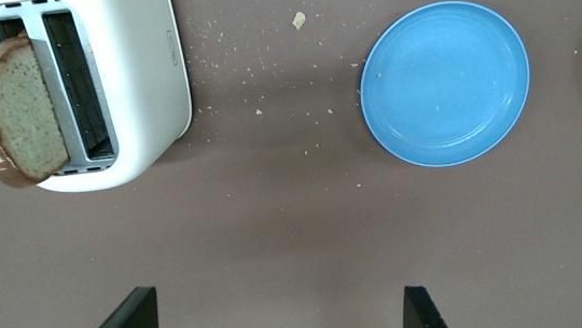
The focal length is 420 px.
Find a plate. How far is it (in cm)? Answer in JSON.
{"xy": [445, 84], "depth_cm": 50.6}
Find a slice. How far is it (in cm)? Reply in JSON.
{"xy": [7, 108], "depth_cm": 30.3}
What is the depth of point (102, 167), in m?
0.378
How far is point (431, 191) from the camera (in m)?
0.561
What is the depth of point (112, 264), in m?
0.603
